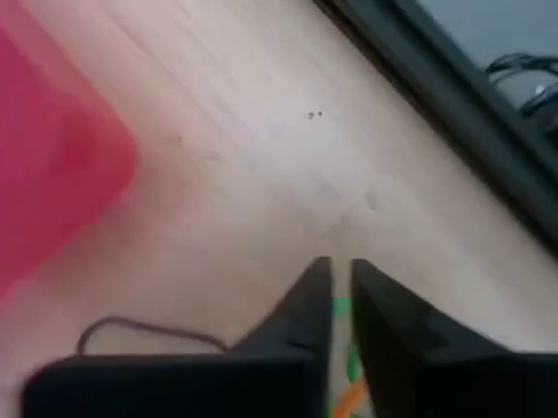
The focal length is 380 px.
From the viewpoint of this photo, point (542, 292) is 6 inches away.
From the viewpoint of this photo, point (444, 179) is 6 inches away.
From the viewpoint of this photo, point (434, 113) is 6 inches away.
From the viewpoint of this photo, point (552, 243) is 6 inches away.
